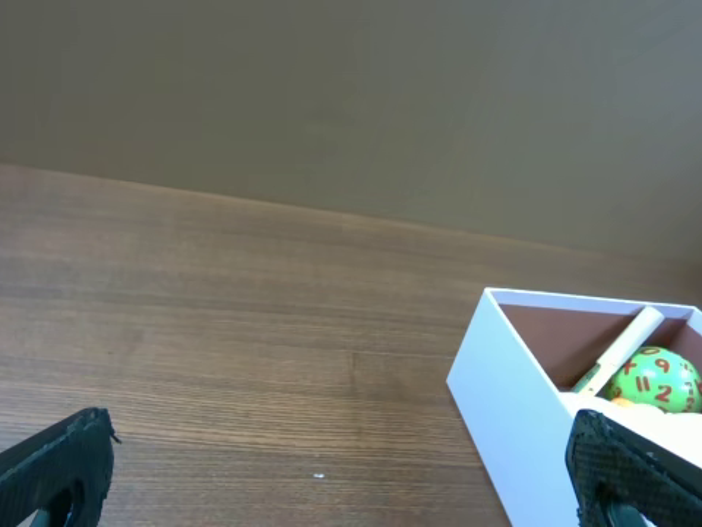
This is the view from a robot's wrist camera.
Operator: How far is the green number ball at x=655, y=381 from my fingertips?
Robot: roughly 34cm
